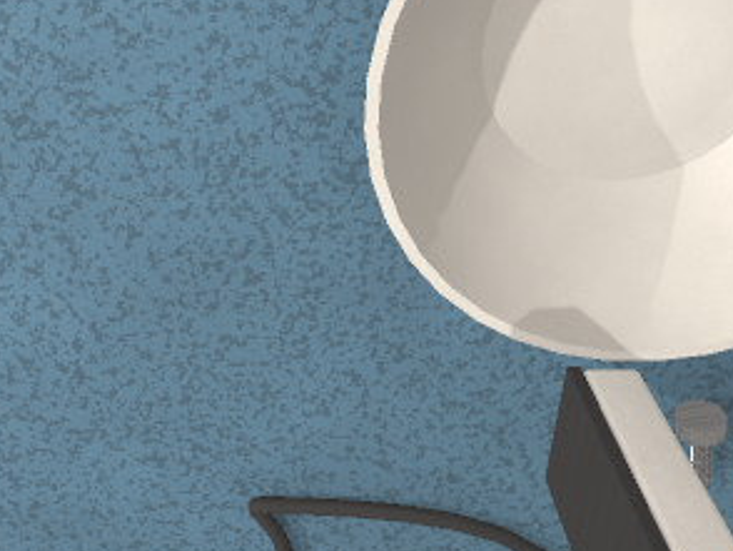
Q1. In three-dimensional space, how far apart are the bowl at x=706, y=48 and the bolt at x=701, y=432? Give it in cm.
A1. Approximately 11.9 cm

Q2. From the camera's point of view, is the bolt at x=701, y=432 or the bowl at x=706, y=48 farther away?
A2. The bolt

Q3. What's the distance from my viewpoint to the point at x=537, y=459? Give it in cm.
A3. Approximately 32.1 cm

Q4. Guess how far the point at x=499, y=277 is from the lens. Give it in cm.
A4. Approximately 24.3 cm

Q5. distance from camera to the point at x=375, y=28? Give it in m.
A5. Approximately 0.233 m

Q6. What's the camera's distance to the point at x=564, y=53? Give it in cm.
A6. Approximately 23.8 cm

